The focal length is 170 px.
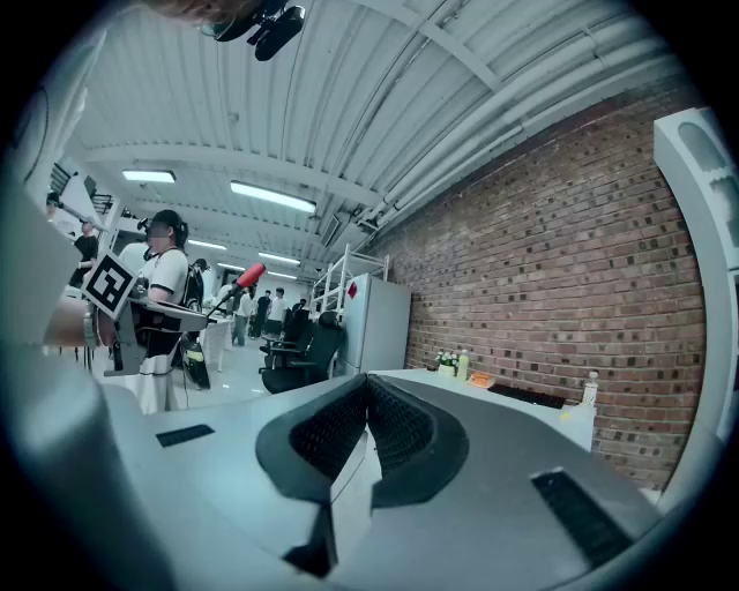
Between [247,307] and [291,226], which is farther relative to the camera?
[247,307]

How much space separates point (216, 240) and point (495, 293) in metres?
6.35

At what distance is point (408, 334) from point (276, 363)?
57.18 inches

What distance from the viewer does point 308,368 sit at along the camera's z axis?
1.30 meters

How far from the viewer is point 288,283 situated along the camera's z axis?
473.7cm

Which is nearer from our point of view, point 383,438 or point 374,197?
point 383,438

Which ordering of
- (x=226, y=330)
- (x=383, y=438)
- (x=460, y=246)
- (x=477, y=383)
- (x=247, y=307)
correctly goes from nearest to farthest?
(x=383, y=438) < (x=477, y=383) < (x=460, y=246) < (x=226, y=330) < (x=247, y=307)

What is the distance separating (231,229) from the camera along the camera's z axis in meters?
3.53

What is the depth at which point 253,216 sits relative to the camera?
3.08m

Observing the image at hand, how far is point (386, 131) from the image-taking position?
1.36 meters

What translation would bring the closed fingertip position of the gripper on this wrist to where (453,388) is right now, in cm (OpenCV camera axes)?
(49.9, 52.2, 81.1)

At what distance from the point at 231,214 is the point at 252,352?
10.014 feet

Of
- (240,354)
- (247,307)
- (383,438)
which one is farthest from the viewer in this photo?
(247,307)

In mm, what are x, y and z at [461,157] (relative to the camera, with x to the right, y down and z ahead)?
(758, -1137, 1159)

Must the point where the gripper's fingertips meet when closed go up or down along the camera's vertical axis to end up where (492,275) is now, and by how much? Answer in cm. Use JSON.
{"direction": "up", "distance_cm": 17.5}

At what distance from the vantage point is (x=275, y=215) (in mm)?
3033

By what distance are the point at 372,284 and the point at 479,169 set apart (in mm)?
1458

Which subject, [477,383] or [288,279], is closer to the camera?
[477,383]

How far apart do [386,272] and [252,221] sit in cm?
315.9

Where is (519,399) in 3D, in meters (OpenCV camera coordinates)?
(0.779, 0.566, 0.670)

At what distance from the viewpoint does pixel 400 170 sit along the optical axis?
184.7 cm

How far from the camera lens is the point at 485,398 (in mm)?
742

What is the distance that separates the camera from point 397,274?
2192 millimetres

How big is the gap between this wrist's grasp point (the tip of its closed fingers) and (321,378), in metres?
1.63

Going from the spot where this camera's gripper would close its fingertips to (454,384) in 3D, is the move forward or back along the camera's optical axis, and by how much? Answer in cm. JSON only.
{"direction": "forward", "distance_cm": 87.2}

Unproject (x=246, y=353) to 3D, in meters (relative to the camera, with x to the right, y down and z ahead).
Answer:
(-2.643, 1.300, 3.151)

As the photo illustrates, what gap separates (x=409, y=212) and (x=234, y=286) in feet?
7.50
